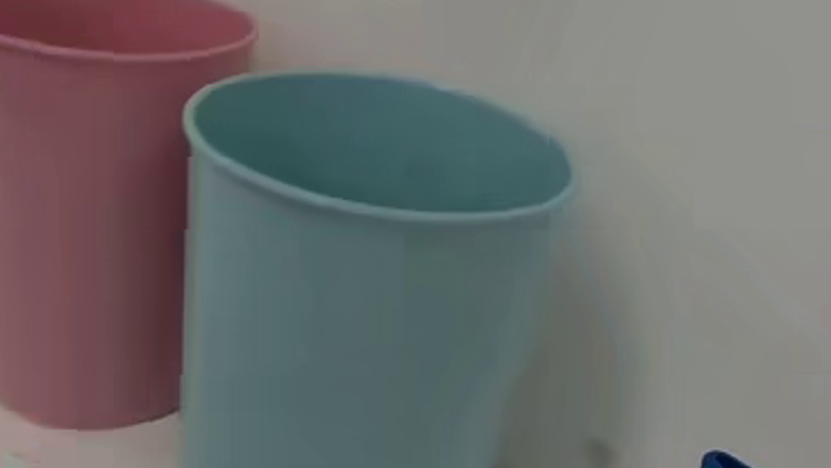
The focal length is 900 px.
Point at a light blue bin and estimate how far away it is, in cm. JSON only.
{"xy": [355, 389], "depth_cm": 33.8}
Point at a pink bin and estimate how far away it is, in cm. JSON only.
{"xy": [85, 205], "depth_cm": 44.7}
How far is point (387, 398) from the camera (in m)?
0.340
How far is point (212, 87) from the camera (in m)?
0.389
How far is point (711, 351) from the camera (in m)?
0.425
